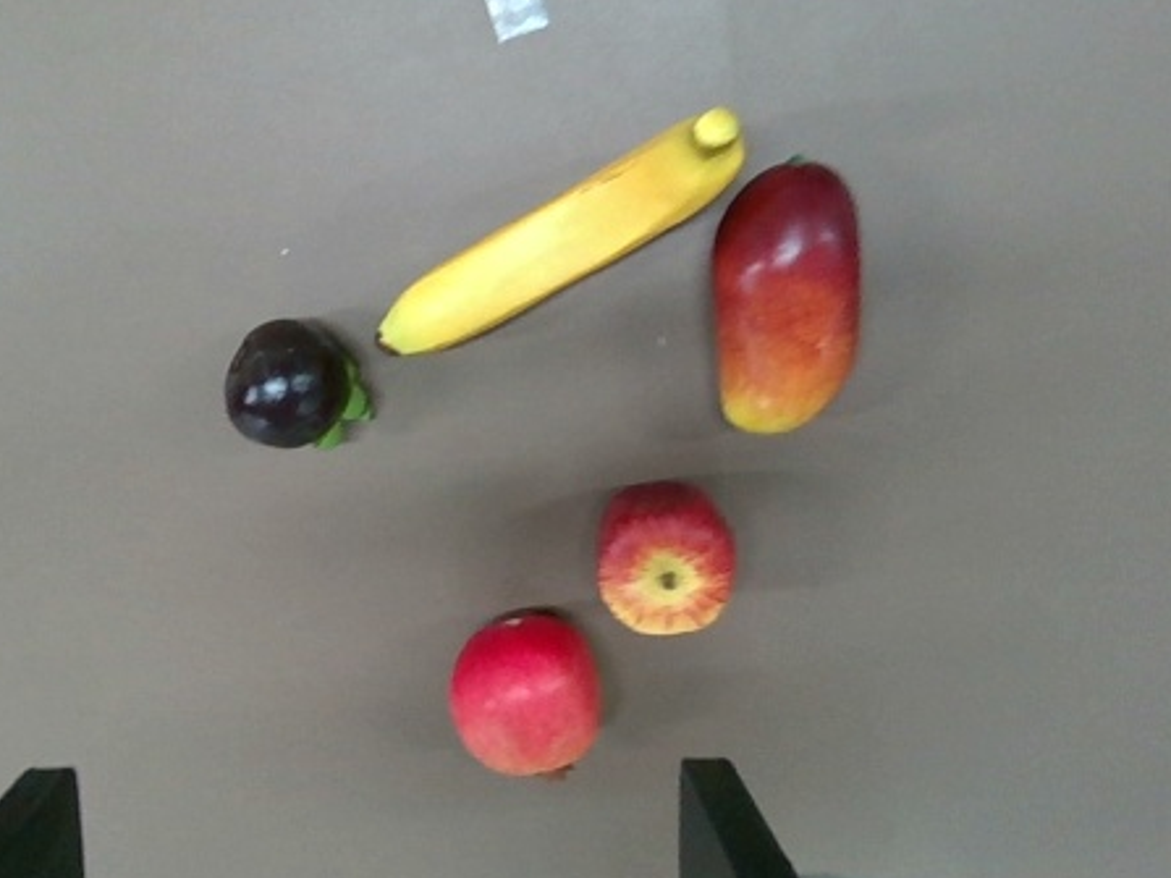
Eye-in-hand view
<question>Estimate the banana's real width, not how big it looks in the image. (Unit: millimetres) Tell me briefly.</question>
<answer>About 39 mm.</answer>
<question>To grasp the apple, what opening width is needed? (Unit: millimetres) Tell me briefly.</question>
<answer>About 61 mm, judging by the image.</answer>
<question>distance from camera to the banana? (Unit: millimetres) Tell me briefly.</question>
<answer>Its depth is about 452 mm.</answer>
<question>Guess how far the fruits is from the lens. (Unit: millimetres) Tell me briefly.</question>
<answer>Looks like 487 mm.</answer>
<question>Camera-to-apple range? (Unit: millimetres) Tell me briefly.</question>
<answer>It's about 459 mm away.</answer>
